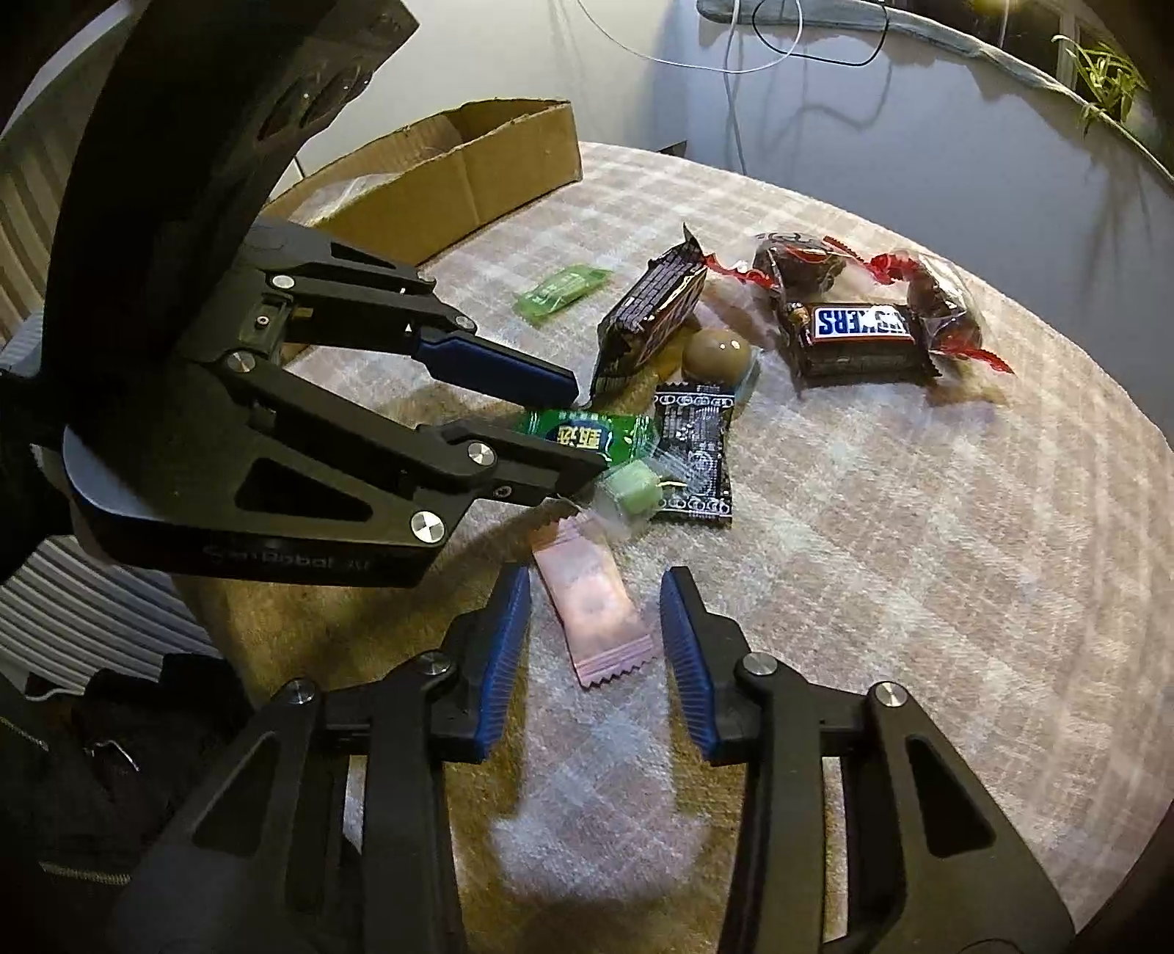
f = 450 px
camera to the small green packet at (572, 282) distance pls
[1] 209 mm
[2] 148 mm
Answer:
1
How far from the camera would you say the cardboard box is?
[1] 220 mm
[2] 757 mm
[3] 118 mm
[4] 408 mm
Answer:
1
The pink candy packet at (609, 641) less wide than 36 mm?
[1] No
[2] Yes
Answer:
2
